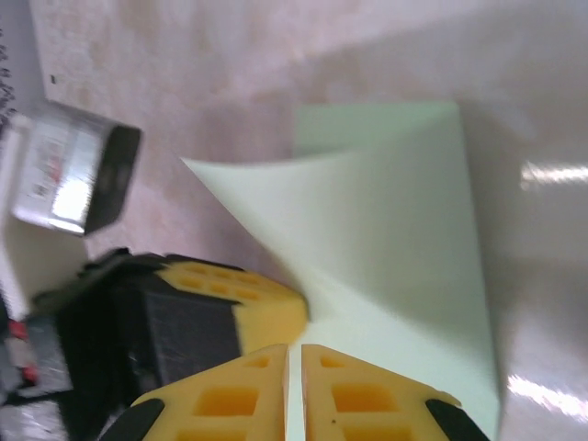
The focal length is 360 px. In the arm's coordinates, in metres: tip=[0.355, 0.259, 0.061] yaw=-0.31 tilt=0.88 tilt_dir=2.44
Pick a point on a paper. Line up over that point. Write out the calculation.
Paper: at (421, 328)
Going straight down, the gripper lands at: (395, 313)
Gap right in the picture: about 0.008 m
Gap up in the picture: about -0.004 m
Picture right, in the arm's axes = (cos(yaw), sin(yaw)) = (cos(-0.31), sin(-0.31)) = (0.952, -0.305)
Picture up, in the arm's axes = (-sin(yaw), cos(yaw)) = (0.305, 0.952)
Move = gap right * picture right + gap up * picture up = 0.008 * (0.952, -0.305) + (-0.004) * (0.305, 0.952) = (0.006, -0.006) m
New position = tip + move = (0.355, 0.259) + (0.006, -0.006) = (0.361, 0.253) m
Distance to move = sqrt(0.006^2 + (-0.006)^2) = 0.008 m
Already lined up (within 0.02 m)? 0.008 < 0.02, so yes
